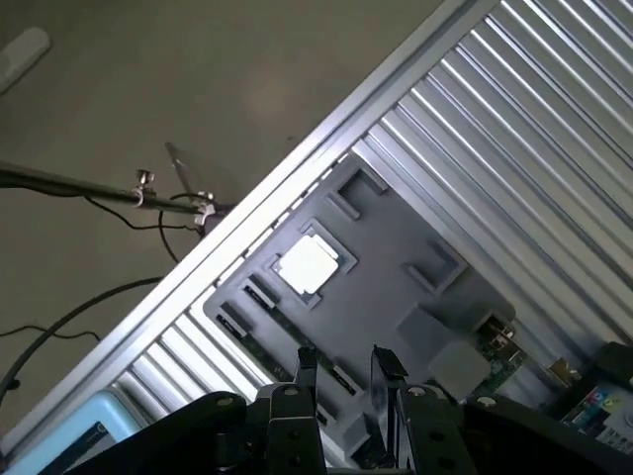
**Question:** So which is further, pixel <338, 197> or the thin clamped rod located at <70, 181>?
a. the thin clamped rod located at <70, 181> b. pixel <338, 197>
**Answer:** a

